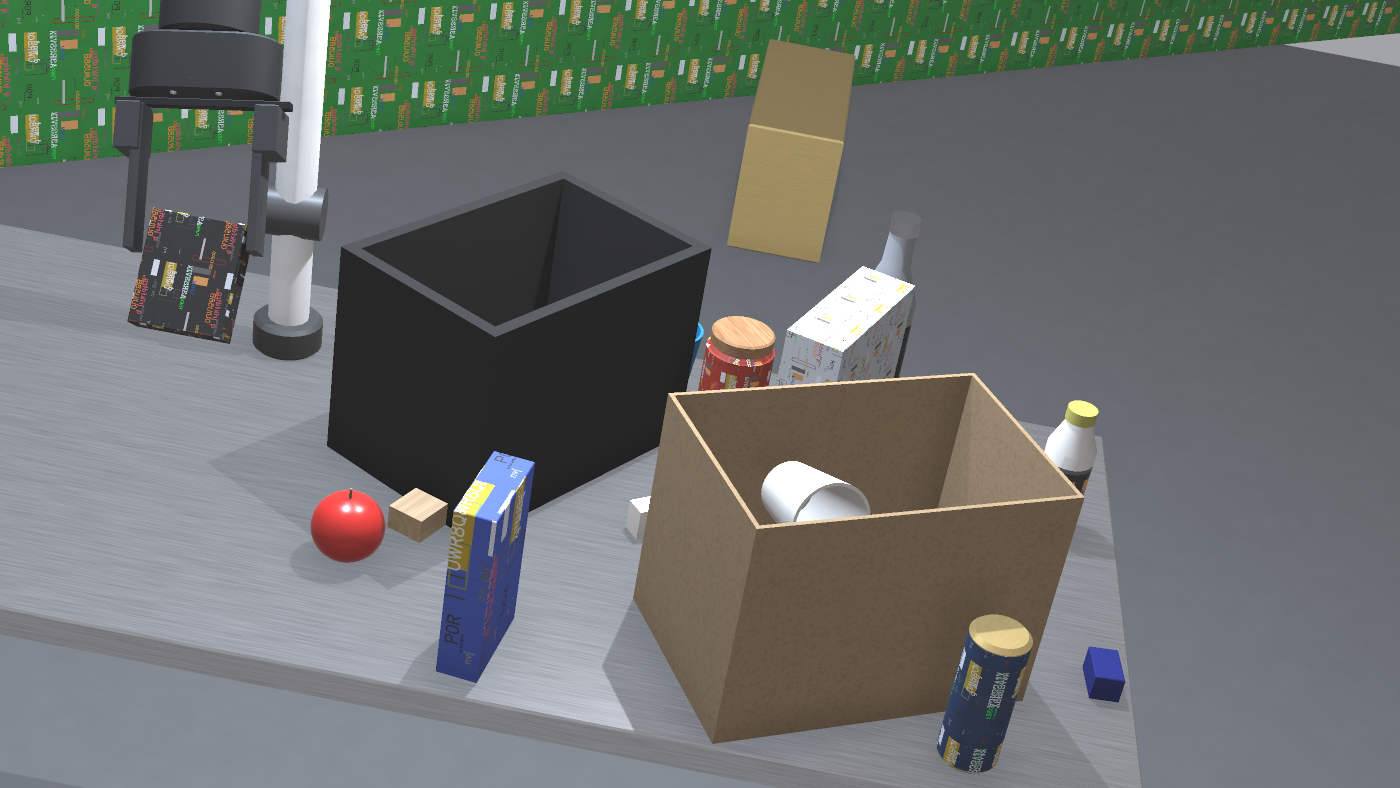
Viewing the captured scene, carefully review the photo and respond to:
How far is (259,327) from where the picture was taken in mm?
2066

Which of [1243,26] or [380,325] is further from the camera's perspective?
[1243,26]

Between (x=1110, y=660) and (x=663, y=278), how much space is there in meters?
0.547

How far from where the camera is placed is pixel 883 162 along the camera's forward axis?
494.1cm

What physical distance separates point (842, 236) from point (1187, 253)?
0.861 m

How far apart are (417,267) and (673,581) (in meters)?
0.424

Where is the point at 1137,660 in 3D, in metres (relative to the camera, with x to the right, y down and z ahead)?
(0.727, 0.443, 3.334)

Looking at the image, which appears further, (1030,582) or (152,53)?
(1030,582)

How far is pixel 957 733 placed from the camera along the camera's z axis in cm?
166.8

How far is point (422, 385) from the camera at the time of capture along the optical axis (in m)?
1.832

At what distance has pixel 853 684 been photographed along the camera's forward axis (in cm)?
169.1

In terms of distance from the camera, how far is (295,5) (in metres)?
1.909

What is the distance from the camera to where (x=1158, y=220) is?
489.8 centimetres

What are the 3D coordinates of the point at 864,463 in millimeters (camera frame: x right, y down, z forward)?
(150, 63, 1831)

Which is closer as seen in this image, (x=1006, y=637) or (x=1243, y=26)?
(x=1006, y=637)

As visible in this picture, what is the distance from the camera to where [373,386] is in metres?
1.879

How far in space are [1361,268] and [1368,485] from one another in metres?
1.051
